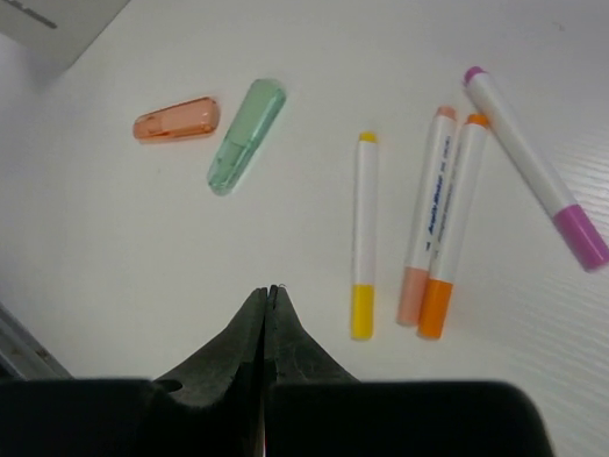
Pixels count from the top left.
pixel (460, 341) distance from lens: 24 centimetres
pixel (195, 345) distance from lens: 32 centimetres
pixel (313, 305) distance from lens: 28 centimetres
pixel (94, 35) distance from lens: 44 centimetres
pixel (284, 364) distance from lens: 8 centimetres
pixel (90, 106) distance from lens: 43 centimetres
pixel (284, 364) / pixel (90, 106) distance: 42 centimetres
